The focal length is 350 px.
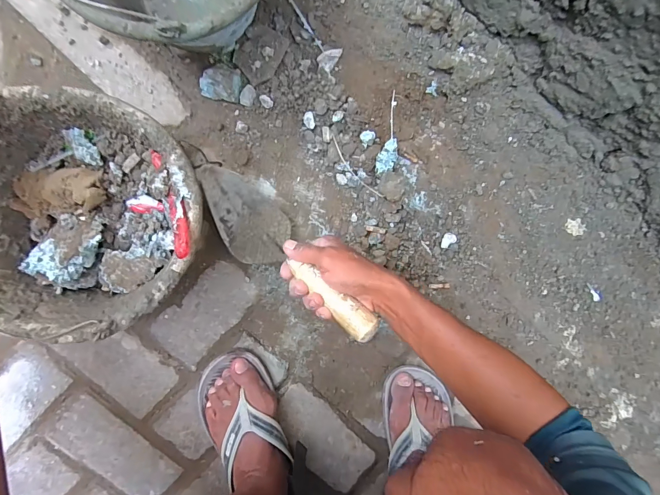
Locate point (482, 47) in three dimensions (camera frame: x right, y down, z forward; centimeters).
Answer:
(20.9, -27.6, 48.7)

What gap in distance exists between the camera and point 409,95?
539 mm

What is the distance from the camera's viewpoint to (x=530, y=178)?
55.8cm

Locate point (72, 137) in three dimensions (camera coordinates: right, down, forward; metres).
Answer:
(-0.269, -0.114, 0.369)

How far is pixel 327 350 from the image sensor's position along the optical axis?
1.831ft

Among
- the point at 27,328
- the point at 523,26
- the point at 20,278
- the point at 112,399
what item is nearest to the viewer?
the point at 27,328

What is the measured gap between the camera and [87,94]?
329mm

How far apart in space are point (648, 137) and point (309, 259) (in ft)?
1.510

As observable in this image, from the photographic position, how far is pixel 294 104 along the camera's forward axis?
0.509 m

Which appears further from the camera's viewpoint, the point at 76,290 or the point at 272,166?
the point at 272,166

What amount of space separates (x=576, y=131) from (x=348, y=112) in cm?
33.7

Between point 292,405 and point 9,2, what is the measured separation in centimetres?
67.2

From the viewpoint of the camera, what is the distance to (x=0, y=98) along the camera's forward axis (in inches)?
12.48

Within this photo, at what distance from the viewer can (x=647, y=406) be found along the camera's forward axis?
23.92 inches

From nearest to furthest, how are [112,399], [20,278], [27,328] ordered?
[27,328], [20,278], [112,399]

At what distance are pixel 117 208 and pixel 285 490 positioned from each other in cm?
41.3

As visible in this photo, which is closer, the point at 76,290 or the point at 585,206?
the point at 76,290

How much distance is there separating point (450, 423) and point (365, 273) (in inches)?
13.11

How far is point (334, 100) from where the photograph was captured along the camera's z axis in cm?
50.2

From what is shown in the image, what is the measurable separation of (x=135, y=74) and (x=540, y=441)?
64.1 cm

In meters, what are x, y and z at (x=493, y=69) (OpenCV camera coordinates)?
(0.229, -0.250, 0.496)

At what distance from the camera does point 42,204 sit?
0.401m

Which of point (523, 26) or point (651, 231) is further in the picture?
point (651, 231)
